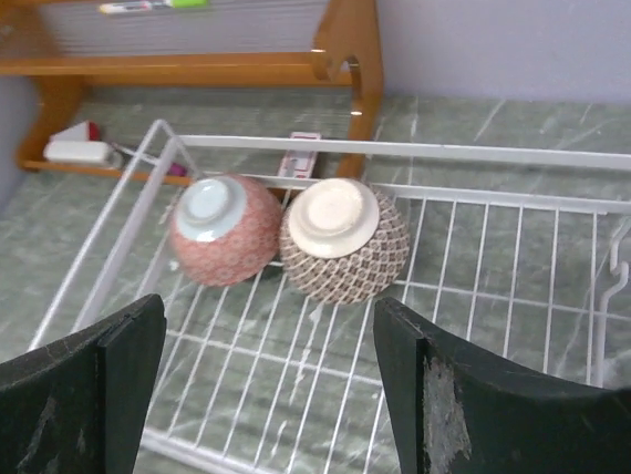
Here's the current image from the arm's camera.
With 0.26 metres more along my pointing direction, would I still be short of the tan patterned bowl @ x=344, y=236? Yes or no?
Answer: no
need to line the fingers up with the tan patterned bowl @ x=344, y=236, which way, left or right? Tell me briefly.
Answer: To line up with the tan patterned bowl @ x=344, y=236, the gripper must shift right.
